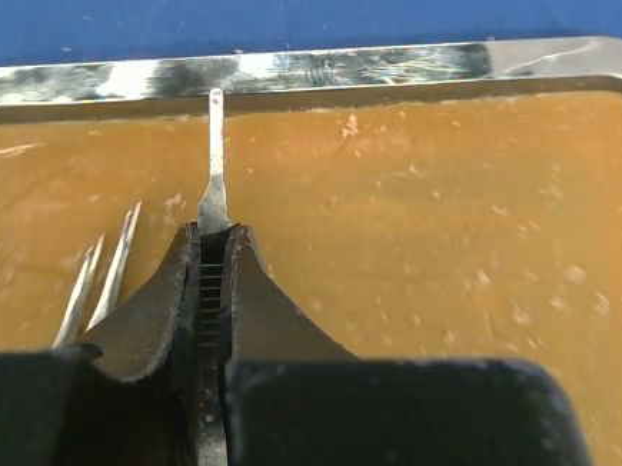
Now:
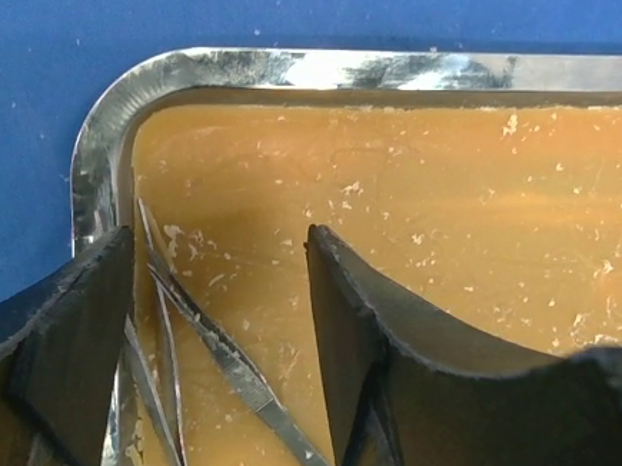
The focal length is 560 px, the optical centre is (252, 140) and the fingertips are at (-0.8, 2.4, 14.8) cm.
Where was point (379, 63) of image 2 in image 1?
[179, 69]
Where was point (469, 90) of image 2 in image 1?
[289, 91]
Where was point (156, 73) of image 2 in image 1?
out of view
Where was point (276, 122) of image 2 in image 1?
[88, 137]
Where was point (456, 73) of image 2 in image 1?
[268, 74]
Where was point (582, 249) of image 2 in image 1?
[449, 258]
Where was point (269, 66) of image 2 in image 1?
[64, 81]
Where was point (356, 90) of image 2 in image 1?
[160, 99]
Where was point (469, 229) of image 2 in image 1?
[311, 240]
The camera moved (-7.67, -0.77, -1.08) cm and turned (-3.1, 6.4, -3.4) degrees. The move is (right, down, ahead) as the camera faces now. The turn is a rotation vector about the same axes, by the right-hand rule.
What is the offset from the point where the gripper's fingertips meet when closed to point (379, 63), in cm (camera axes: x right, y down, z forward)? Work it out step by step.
In image 1: (179, 69)
Lens distortion: small
Without the rotation = (179, 69) rotated by (3.1, -6.4, 3.4) degrees = (119, 30)
Disparity in x = 119 - 379 = -260 px
Pixels from centre = 119 - 252 = -133 px
Depth = (focal length * move right - pixels from centre * move ahead) / disparity = (560 * (-7.67) - (-133) * (-1.08)) / (-260) = (-4295.2 - 143.64) / (-260) = -4438.84 / (-260) = 17.1 cm
Right of the camera = (x - centre x) * depth / focal length = (379 - 252) * 17.1 / 560 = 3.9 cm
Down from the camera = (y - centre y) * depth / focal length = (63 - 140) * 17.1 / 560 = -2.4 cm
Offset = (right, down, depth) - fingertips = (3.9, -2.4, 17.1) - (-0.8, 2.4, 14.8) = (4.7, -4.8, 2.3) cm
Is that point where the fingertips would close? no
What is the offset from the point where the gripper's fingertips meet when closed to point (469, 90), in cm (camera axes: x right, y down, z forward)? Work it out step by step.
In image 1: (289, 91)
Lens distortion: small
Without the rotation = (289, 91) rotated by (3.1, -6.4, 3.4) degrees = (230, 61)
Disparity in x = 230 - 469 = -239 px
Pixels from centre = 230 - 252 = -22 px
Depth = (focal length * move right - pixels from centre * move ahead) / disparity = (560 * (-7.67) - (-22) * (-1.08)) / (-239) = (-4295.2 - 23.76) / (-239) = -4318.96 / (-239) = 18.1 cm
Right of the camera = (x - centre x) * depth / focal length = (469 - 252) * 18.1 / 560 = 7.0 cm
Down from the camera = (y - centre y) * depth / focal length = (90 - 140) * 18.1 / 560 = -1.6 cm
Offset = (right, down, depth) - fingertips = (7.0, -1.6, 18.1) - (-0.8, 2.4, 14.8) = (7.8, -4.0, 3.3) cm
Is that point where the fingertips would close? no
